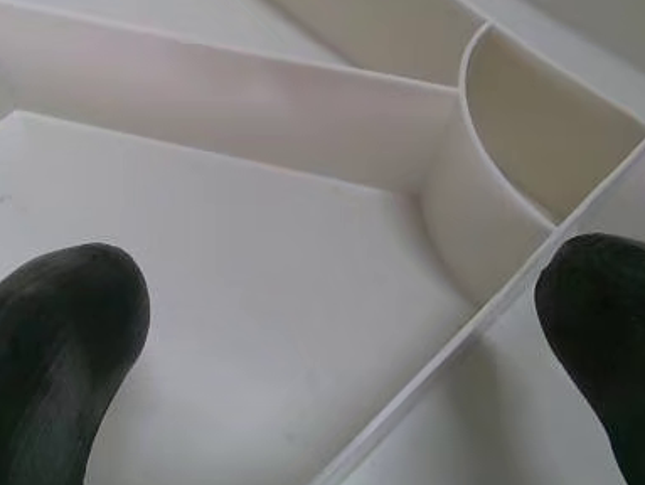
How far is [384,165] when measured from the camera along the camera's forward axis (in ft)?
0.46

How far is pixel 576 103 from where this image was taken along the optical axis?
134 mm

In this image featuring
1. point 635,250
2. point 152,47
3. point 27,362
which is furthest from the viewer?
point 152,47

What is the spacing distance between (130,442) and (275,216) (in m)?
0.05

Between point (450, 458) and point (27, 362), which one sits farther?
point (450, 458)

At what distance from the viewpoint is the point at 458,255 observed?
13.1 centimetres

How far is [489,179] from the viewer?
12.3 cm

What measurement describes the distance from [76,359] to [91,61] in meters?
0.09

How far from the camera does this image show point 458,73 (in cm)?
14.1

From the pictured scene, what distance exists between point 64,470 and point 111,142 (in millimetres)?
87

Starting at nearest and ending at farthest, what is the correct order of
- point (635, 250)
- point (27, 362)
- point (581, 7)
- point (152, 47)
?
point (27, 362) → point (635, 250) → point (152, 47) → point (581, 7)

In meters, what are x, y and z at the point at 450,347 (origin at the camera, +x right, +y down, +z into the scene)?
(0.021, 0.017, 0.113)

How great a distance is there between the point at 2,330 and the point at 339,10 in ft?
0.42

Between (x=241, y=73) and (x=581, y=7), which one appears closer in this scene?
(x=241, y=73)

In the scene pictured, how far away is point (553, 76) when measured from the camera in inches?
5.41

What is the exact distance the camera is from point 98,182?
14.0cm

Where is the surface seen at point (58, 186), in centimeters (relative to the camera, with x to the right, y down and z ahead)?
(-5.4, -1.2, 13.9)

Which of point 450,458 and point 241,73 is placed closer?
point 450,458

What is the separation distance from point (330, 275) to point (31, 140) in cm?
7.2

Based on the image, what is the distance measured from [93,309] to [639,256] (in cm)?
6.6

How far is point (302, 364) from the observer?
0.12m

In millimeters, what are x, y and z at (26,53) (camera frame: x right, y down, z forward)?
(-64, -41, 145)

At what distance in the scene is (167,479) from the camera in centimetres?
10.4
